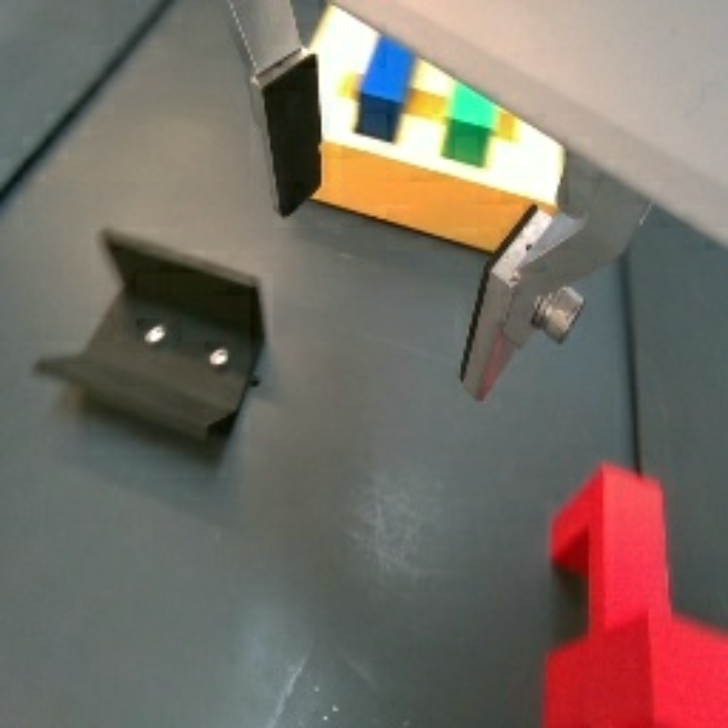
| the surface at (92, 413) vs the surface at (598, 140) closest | the surface at (598, 140) |
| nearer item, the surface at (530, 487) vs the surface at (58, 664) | the surface at (58, 664) |
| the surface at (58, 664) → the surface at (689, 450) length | 39 cm |
